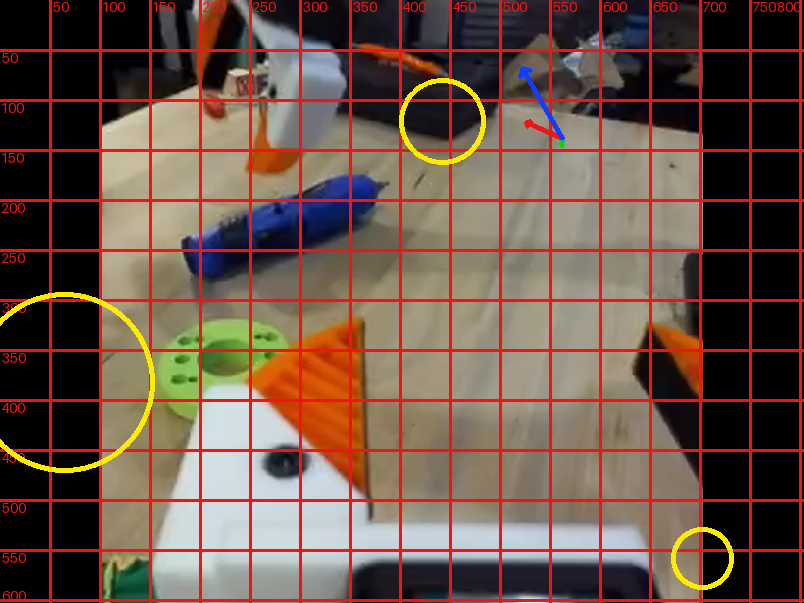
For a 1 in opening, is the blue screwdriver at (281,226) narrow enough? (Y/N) N
